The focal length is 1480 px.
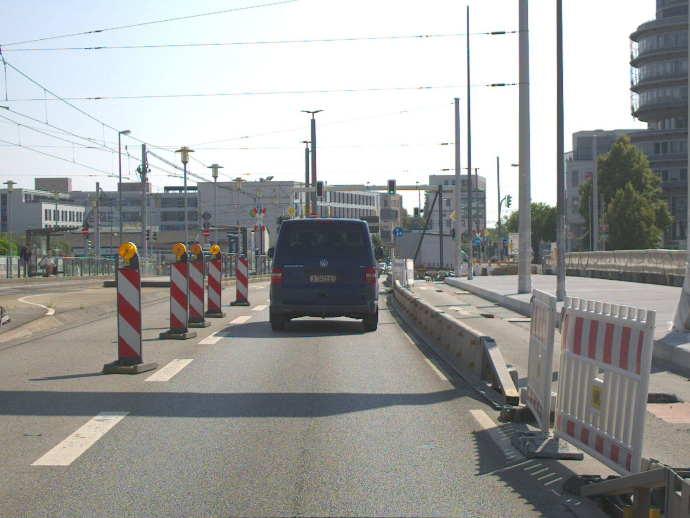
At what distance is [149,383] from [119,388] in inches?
24.8

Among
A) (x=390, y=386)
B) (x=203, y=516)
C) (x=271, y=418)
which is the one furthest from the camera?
(x=390, y=386)

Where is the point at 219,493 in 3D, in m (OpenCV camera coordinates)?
(-0.74, 1.37, 8.68)

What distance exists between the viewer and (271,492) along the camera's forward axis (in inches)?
349

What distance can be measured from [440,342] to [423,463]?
1169cm

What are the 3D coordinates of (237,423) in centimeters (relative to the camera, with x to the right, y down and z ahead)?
(-88, 134, 1212)

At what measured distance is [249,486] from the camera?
29.8 ft

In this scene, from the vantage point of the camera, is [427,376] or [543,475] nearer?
[543,475]

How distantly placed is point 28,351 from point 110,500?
37.8 ft

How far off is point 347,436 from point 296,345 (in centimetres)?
993

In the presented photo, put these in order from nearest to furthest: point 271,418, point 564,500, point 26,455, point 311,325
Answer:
point 564,500
point 26,455
point 271,418
point 311,325

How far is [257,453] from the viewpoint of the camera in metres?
10.4

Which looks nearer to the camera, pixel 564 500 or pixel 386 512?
pixel 386 512

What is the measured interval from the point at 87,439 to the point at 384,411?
3060 mm

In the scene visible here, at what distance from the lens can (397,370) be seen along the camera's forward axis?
17.4m

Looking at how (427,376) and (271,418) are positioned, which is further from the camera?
(427,376)

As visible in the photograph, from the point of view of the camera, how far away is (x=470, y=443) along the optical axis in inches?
438

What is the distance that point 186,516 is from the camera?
804 cm

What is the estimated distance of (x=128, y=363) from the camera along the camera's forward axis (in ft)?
55.4

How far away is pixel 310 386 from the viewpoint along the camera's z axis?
15197mm

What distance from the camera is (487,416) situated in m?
12.7

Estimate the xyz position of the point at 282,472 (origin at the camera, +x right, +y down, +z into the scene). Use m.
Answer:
(-0.41, 1.38, 9.63)

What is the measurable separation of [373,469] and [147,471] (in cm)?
150
